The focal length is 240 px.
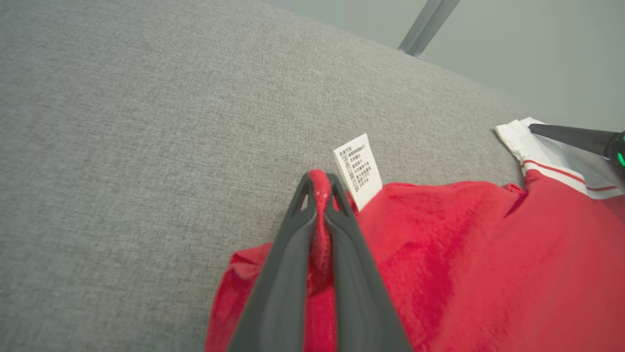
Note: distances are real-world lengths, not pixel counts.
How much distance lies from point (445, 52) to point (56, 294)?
27.40 inches

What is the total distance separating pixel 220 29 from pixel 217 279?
17.9 cm

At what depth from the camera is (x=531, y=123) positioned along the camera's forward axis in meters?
0.24

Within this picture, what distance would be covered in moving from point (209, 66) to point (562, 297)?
258 mm

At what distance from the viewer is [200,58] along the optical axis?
0.16 meters

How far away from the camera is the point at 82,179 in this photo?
0.10 metres

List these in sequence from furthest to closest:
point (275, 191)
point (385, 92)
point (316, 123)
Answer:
point (385, 92), point (316, 123), point (275, 191)

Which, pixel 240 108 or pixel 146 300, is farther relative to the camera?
pixel 240 108

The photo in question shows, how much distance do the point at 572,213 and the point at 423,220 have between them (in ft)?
0.44

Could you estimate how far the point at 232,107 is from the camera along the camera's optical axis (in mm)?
142

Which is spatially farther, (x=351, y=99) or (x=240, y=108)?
(x=351, y=99)

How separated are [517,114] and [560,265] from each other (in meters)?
0.19

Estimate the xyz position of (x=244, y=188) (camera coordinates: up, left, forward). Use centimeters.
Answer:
(-0.9, 3.3, 11.8)

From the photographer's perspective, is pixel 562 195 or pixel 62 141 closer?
pixel 62 141

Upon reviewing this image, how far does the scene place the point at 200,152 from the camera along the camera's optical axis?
0.397 feet

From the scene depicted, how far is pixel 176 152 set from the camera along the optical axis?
0.384 feet

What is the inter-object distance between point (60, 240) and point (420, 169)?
0.615 feet

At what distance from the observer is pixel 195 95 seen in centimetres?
13.9

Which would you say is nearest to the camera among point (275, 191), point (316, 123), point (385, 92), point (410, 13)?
point (275, 191)

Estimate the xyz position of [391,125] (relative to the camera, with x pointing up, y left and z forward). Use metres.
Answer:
(0.033, -0.059, 0.177)

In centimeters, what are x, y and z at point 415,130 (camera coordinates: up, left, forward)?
(3.1, -7.9, 18.3)

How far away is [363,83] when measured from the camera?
19.7cm

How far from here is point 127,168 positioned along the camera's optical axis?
106mm
